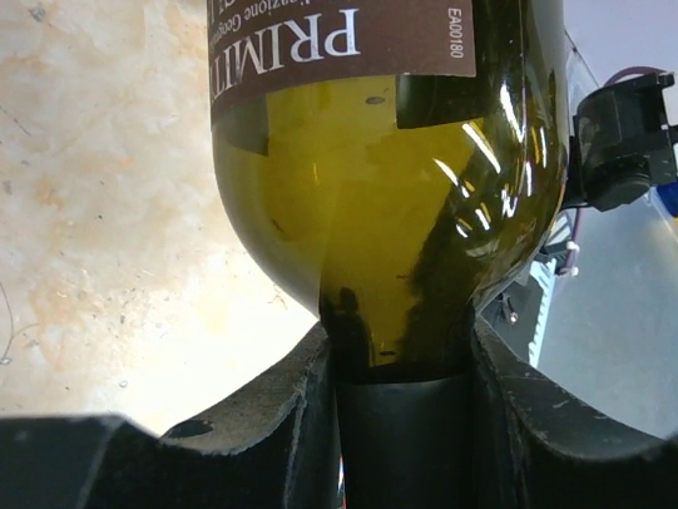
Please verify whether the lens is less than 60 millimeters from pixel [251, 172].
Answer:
No.
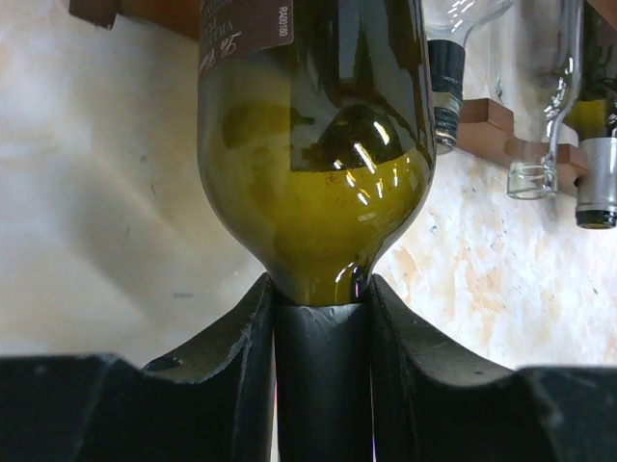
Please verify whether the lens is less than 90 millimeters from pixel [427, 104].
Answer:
No.
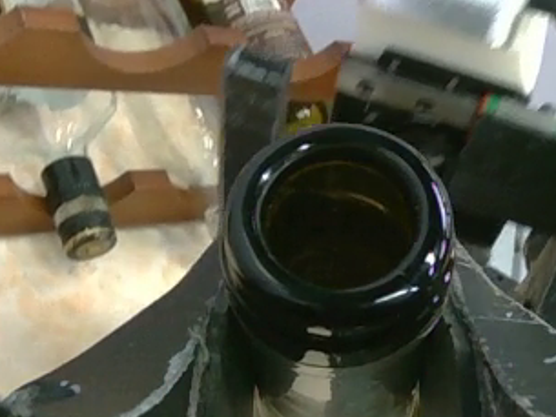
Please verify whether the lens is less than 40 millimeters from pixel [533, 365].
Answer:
No.
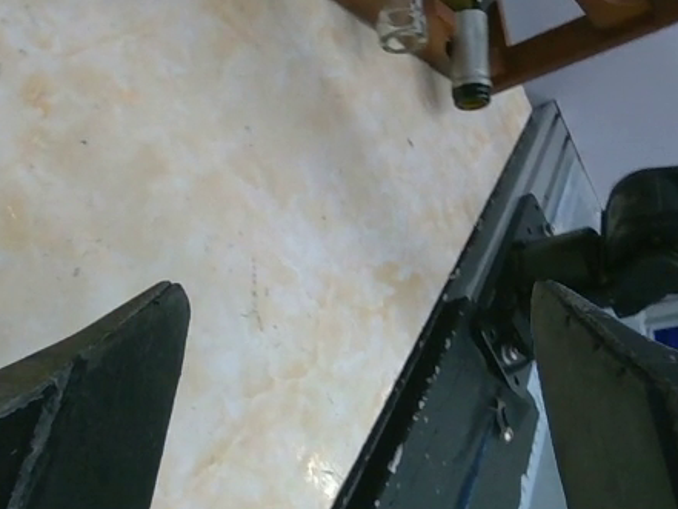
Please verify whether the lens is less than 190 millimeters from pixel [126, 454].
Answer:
Yes.
